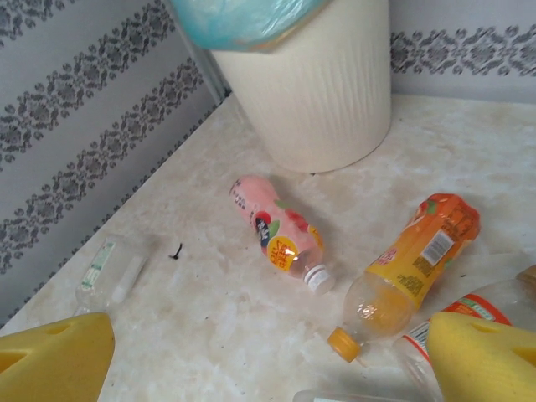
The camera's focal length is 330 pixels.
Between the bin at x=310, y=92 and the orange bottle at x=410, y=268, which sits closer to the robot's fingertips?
orange bottle
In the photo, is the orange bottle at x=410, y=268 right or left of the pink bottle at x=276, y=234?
right
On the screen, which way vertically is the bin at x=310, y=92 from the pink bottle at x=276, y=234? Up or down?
up
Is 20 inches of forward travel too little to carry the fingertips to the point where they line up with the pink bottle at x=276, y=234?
No.
